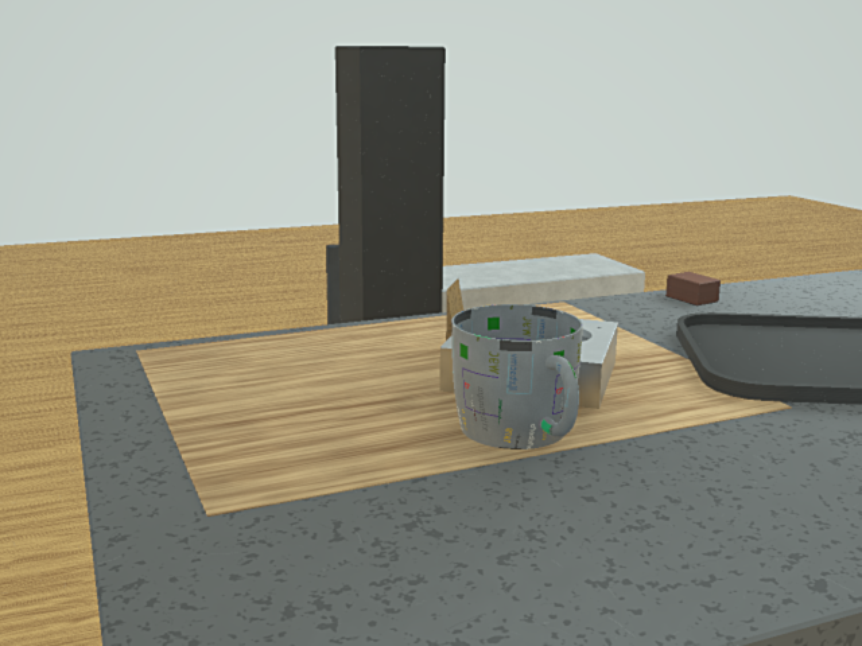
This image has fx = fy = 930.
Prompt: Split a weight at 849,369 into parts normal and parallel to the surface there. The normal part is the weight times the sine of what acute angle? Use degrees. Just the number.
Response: 90

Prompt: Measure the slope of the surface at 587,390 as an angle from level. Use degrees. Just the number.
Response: 90

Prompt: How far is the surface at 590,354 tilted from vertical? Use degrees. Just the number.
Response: 89

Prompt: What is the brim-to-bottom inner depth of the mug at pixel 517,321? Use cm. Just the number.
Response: 8

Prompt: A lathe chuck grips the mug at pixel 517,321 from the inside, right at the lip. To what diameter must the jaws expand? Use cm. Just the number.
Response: 10

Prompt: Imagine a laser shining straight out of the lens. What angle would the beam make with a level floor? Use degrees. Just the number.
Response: 16

